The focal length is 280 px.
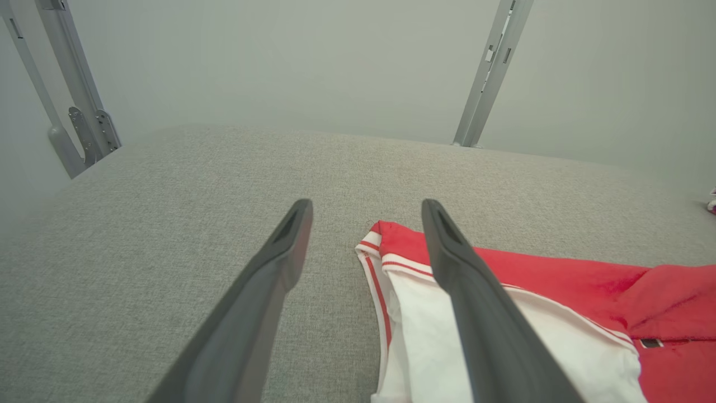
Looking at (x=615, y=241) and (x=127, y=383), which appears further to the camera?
(x=615, y=241)

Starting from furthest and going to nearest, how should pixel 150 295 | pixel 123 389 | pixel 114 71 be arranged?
pixel 114 71, pixel 150 295, pixel 123 389

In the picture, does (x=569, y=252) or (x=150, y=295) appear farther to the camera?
(x=569, y=252)

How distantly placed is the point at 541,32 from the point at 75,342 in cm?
91.4

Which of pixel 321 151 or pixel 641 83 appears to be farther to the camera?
pixel 641 83

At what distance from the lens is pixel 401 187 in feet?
1.045

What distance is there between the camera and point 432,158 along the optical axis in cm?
40.0

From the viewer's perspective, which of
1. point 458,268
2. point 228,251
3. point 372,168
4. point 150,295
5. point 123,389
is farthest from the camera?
point 372,168

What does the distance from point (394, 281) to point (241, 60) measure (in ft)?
2.241

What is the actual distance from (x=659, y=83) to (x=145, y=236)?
115.7cm

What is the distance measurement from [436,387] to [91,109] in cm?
99.1

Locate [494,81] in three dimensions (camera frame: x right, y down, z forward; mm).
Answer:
(351, -289, 702)

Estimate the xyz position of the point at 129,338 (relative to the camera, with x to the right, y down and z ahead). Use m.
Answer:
(-0.144, 0.092, 0.162)

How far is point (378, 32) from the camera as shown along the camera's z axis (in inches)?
24.64

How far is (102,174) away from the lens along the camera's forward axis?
0.983 ft

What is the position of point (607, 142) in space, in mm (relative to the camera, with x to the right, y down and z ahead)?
(754, -152, 802)

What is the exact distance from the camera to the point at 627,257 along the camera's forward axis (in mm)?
266

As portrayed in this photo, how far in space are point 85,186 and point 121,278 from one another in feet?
0.543

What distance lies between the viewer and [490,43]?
2.122 feet

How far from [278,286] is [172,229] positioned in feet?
0.703

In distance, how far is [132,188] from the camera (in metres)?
0.277

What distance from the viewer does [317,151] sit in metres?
0.375

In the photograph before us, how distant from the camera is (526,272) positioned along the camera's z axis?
0.668 feet
